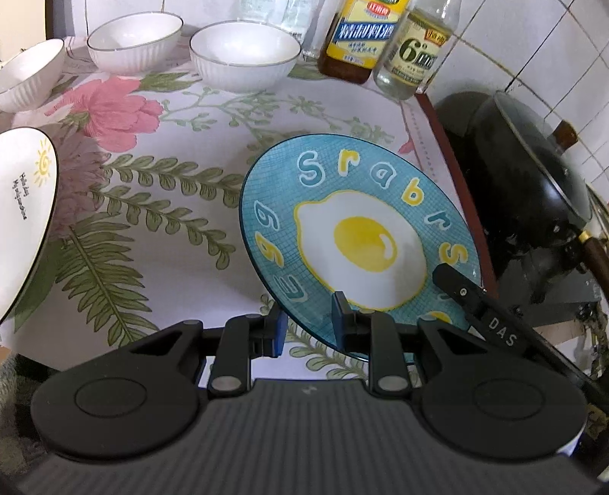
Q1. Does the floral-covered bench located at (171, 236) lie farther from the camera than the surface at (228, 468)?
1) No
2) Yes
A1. 2) Yes

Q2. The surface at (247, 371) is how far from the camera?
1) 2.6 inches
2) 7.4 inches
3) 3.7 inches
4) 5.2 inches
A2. 1) 2.6 inches

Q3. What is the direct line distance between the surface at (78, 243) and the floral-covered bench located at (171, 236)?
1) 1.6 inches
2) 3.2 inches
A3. 2) 3.2 inches

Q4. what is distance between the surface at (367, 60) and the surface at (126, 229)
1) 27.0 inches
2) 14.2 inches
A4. 2) 14.2 inches

